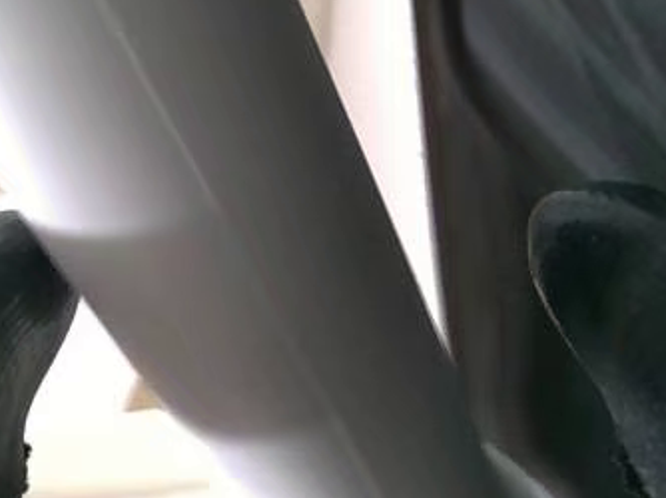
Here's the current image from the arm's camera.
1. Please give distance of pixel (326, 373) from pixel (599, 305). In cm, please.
About 3.2 centimeters
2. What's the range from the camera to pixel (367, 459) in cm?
About 8.8 centimeters
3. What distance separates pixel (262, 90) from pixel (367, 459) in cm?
About 4.1 centimeters
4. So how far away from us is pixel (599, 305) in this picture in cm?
About 9.3 centimeters
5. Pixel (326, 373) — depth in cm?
About 8.3 centimeters
